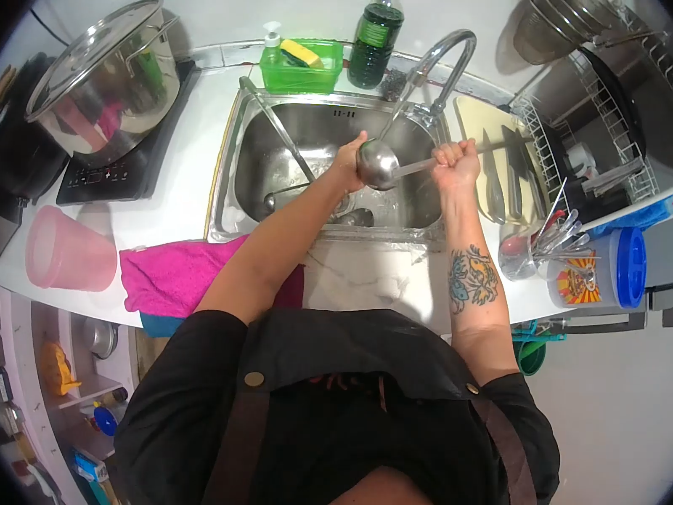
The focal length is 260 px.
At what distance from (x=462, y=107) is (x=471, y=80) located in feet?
0.290

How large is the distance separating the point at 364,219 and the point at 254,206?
0.245 m

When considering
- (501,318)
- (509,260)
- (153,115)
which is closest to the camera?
(501,318)

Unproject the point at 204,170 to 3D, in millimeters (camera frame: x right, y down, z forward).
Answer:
(-237, -146, 406)

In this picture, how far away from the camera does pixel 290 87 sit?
1.478 ft

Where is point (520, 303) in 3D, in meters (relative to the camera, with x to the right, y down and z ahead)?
(0.409, 0.114, 0.466)

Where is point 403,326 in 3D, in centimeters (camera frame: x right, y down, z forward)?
(7.7, 8.5, 28.2)

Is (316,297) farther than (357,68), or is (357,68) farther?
(357,68)

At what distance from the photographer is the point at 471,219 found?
1.086 ft

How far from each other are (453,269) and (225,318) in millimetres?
291

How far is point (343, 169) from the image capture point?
15.67 inches

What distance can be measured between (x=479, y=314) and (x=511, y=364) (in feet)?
0.262

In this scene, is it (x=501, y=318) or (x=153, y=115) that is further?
(x=153, y=115)

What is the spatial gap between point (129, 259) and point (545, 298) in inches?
34.05

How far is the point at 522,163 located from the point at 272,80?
2.028ft

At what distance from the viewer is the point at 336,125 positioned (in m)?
0.684

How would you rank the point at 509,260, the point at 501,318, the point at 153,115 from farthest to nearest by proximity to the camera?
the point at 509,260
the point at 153,115
the point at 501,318

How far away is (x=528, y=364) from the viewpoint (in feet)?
3.975

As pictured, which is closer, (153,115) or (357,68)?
(153,115)

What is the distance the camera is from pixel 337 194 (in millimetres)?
393

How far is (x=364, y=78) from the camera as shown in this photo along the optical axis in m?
0.470

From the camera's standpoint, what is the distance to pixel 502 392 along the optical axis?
7.59 inches

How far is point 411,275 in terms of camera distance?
0.419 meters
